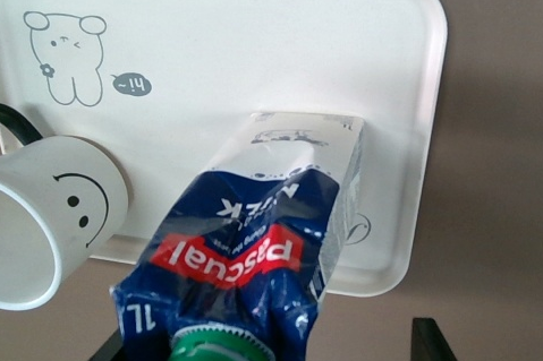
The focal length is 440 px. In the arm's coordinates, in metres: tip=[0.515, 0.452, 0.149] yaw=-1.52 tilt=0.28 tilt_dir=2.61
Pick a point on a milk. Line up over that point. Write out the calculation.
Milk: pixel (262, 269)
Spot straight below the gripper: (332, 180)
Error right in the picture ≈ -0.001 m
Error up in the picture ≈ 0.042 m, after correcting for the viewing angle (in raw pixels, the point is below the landing spot)
Picture right, in the arm's axes = (cos(yaw), sin(yaw)) = (cos(-1.52), sin(-1.52)) = (0.051, -0.999)
Picture up, in the arm's axes = (-sin(yaw), cos(yaw)) = (0.999, 0.051)
Move = error right × picture right + error up × picture up = -0.001 × (0.051, -0.999) + 0.042 × (0.999, 0.051) = (0.042, 0.003) m
Target = tip + move = (0.515, 0.452) + (0.042, 0.003) = (0.557, 0.455) m
Distance to move = √(0.042² + 0.003²) = 0.042 m
Lined up to begin with (within 0.02 m)? 0.042 ≥ 0.02, so no
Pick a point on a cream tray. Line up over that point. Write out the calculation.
Cream tray: pixel (234, 32)
Spot straight below the gripper: (332, 180)
Error right in the picture ≈ -0.062 m
Error up in the picture ≈ 0.099 m
Picture right, in the arm's axes = (cos(yaw), sin(yaw)) = (cos(-1.52), sin(-1.52)) = (0.051, -0.999)
Picture up, in the arm's axes = (-sin(yaw), cos(yaw)) = (0.999, 0.051)
Move = error right × picture right + error up × picture up = -0.062 × (0.051, -0.999) + 0.099 × (0.999, 0.051) = (0.096, 0.067) m
Target = tip + move = (0.515, 0.452) + (0.096, 0.067) = (0.611, 0.519) m
Distance to move = √(0.096² + 0.067²) = 0.117 m
Lined up to begin with (within 0.02 m)? 0.117 ≥ 0.02, so no
